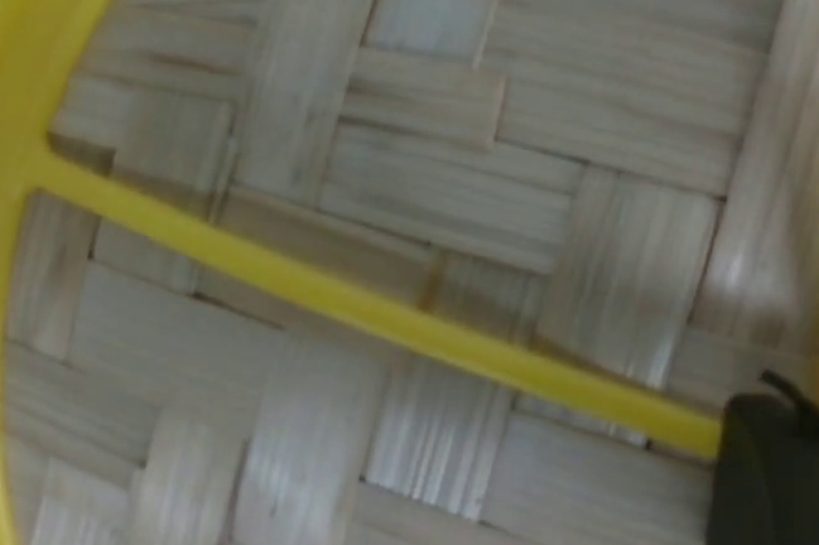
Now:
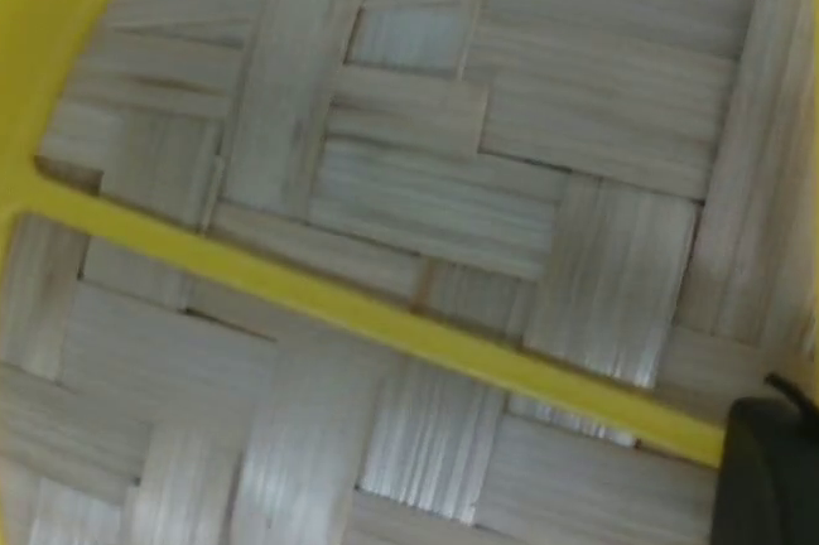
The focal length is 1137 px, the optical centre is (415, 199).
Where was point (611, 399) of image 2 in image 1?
moved
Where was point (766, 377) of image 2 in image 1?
moved
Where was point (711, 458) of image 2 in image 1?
moved
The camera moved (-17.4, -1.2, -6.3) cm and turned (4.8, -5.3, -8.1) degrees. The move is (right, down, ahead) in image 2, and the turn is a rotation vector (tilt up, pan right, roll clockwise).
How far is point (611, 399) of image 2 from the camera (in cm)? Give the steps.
In image 1: it moved, so can't triangulate
Depth: about 14.0 cm
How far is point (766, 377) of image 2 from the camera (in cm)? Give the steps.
In image 1: it moved, so can't triangulate
Depth: about 13.6 cm
